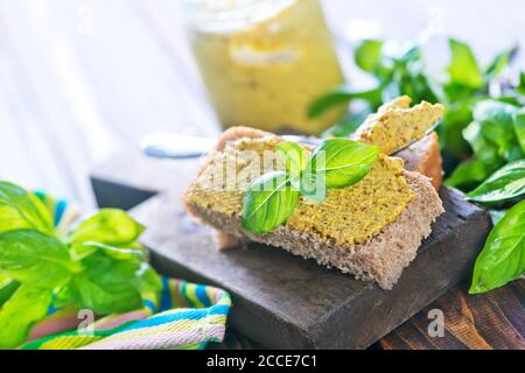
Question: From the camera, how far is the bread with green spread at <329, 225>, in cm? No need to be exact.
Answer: About 47 cm.

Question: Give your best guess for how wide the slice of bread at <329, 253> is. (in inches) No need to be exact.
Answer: About 2 in.

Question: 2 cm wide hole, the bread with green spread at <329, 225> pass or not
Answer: No.

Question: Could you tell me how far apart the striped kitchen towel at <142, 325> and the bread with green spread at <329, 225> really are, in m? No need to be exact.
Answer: About 0.09 m.

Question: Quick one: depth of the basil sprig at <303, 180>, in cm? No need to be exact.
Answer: About 47 cm.

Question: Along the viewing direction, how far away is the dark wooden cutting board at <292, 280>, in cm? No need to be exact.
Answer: About 49 cm.

